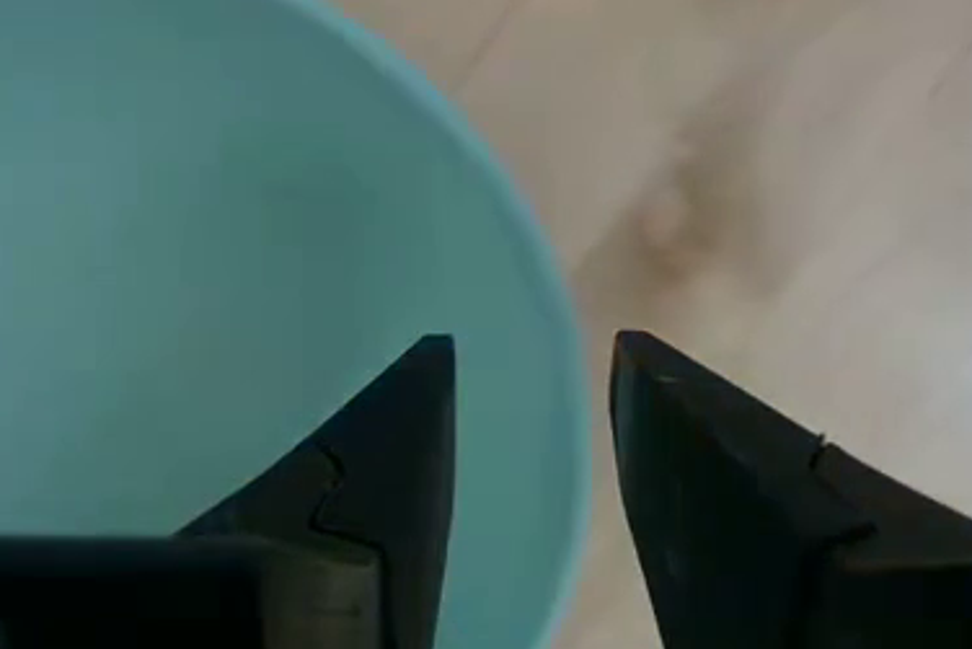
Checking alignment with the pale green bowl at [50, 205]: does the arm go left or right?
In this image, the pale green bowl at [50, 205] sits on the gripper's left.
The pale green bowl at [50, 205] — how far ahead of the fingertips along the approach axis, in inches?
Measured along the approach axis, the fingertips are short of the pale green bowl at [50, 205] by 2.3 in.
